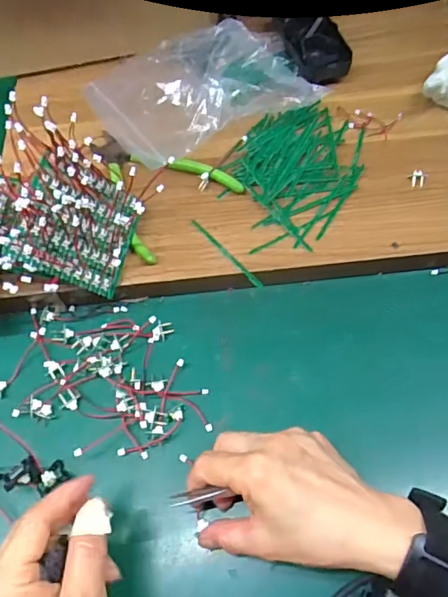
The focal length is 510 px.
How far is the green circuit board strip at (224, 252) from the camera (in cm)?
41.3
